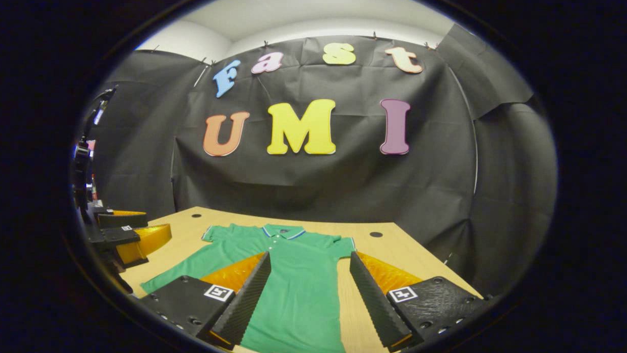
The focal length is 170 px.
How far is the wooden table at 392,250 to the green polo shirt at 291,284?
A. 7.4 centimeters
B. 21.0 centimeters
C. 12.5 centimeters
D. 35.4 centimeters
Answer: D. 35.4 centimeters
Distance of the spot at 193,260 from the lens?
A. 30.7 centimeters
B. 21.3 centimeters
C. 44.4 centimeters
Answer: A. 30.7 centimeters
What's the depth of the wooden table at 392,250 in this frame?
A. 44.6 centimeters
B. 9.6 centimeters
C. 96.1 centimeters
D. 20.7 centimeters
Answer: A. 44.6 centimeters
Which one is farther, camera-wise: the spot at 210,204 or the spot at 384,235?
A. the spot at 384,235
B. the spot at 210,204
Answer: B. the spot at 210,204
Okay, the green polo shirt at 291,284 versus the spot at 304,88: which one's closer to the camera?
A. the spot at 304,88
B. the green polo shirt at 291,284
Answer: B. the green polo shirt at 291,284
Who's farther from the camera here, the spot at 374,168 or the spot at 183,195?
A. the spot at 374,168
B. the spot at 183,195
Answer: B. the spot at 183,195
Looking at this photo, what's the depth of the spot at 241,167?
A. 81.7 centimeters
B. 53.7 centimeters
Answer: A. 81.7 centimeters
